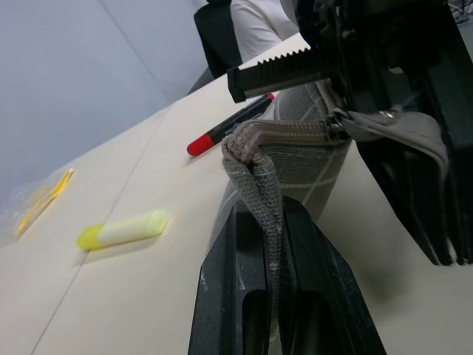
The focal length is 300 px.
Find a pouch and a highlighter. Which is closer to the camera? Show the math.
Pouch: at (314, 158), depth ~ 9.6 cm
Highlighter: at (122, 230), depth ~ 31.3 cm
Comparison: 9.6 < 31.3
Closer to the camera: pouch
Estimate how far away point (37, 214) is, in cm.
56.3
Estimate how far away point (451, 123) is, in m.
0.07
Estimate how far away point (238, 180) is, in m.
0.07
